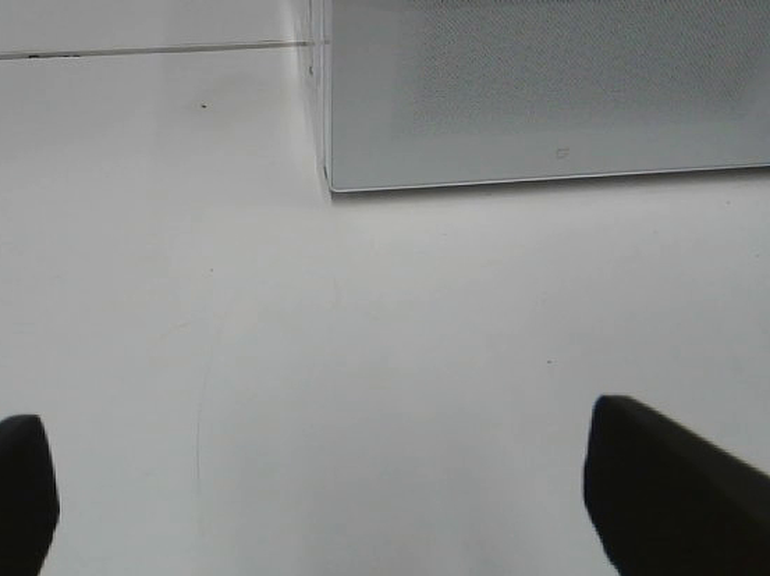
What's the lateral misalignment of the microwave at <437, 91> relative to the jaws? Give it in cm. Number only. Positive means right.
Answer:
8.6
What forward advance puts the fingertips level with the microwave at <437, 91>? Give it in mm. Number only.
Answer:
396
